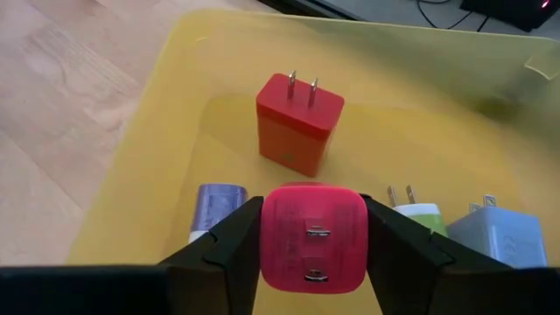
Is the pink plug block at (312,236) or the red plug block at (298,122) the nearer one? pink plug block
